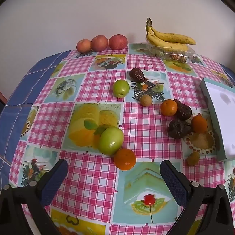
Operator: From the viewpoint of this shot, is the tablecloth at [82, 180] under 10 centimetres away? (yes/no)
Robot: No.
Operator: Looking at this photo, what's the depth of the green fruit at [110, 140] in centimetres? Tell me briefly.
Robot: Approximately 17.1 centimetres.
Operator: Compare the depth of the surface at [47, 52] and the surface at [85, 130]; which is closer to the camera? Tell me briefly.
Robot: The surface at [85, 130], I think.
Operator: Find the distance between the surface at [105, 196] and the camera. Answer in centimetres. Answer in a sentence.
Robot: It's about 15.0 centimetres away.
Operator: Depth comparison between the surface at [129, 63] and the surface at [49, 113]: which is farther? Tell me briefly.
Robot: Farther: the surface at [129, 63]
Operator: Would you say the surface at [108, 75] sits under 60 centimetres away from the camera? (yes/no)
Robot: Yes.
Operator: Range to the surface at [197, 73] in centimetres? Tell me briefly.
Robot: 29.1 centimetres.
